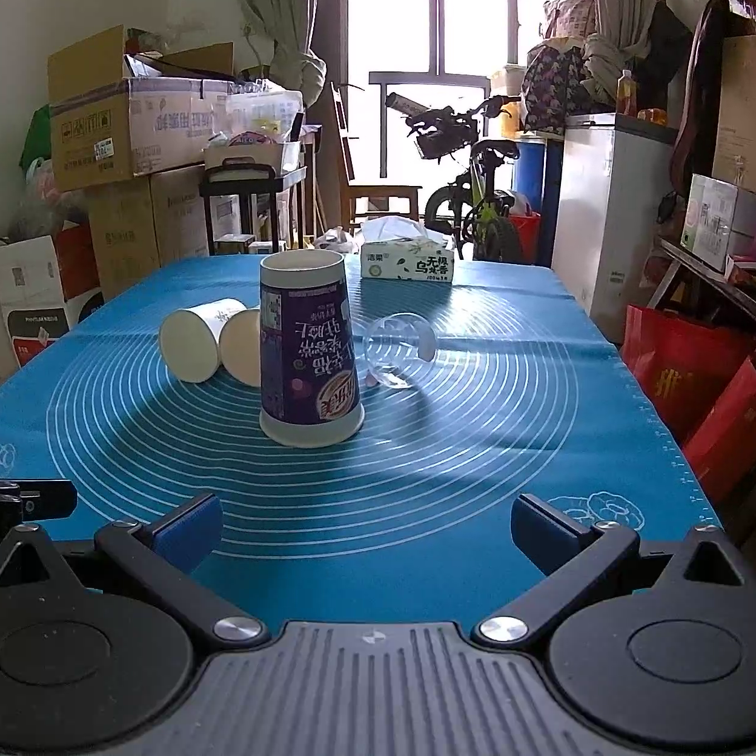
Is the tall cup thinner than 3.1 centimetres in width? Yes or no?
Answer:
no
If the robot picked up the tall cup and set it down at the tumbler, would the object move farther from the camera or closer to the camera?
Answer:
farther
